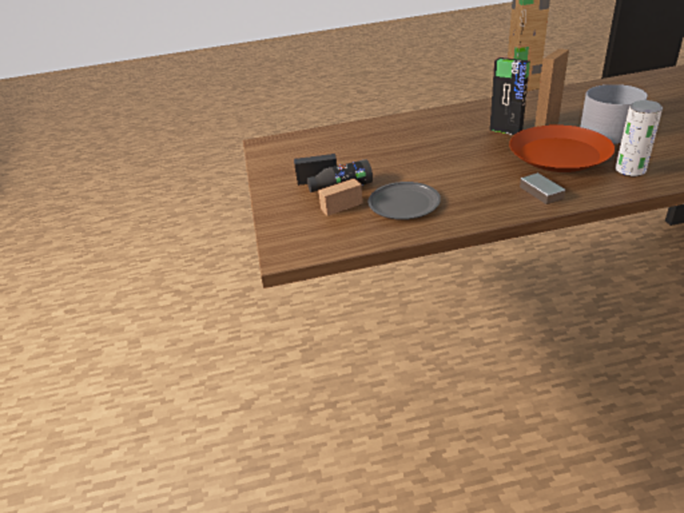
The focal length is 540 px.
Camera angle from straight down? 54 deg
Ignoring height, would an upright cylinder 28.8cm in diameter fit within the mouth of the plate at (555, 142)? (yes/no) No
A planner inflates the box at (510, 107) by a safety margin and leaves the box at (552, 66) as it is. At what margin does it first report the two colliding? 2.6cm
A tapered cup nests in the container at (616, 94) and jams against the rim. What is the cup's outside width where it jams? 11.5cm
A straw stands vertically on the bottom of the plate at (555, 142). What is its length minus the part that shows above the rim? 2.0cm
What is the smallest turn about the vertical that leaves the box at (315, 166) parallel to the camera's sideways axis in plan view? 5 deg
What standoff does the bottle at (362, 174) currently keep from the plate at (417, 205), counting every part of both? 2.7cm
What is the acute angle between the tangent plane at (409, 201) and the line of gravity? 90 deg
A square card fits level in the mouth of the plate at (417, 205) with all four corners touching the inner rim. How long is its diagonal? 12.8cm
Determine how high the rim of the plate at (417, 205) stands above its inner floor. 0.8cm
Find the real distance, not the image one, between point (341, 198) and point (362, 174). 9.0cm
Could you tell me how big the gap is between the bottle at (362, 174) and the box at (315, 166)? 1.1cm
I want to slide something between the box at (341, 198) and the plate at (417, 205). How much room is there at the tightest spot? 1.2cm
